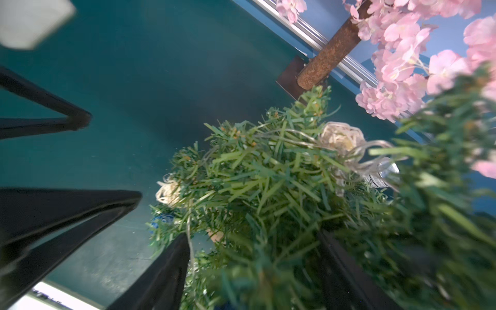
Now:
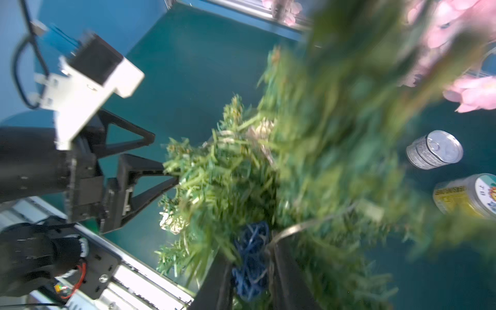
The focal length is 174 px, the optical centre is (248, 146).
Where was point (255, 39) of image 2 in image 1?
[241, 20]
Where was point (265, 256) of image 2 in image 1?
moved
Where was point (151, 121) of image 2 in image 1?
[93, 86]
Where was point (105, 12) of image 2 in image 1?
out of view
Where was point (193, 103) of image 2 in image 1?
[157, 76]
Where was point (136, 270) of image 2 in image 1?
[47, 294]
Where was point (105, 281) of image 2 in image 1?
out of view
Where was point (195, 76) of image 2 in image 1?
[164, 41]
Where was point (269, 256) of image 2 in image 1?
moved
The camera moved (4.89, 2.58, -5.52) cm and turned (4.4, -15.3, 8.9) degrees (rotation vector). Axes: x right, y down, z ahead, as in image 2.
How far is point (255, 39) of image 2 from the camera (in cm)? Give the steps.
Same point in image 1: (241, 20)
Lens distortion: small, but non-square pixels can throw off triangulation
Depth by eye: about 62.7 cm
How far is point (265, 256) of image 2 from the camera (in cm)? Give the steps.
Same point in image 1: it moved, so can't triangulate
Depth by eye: about 7.7 cm
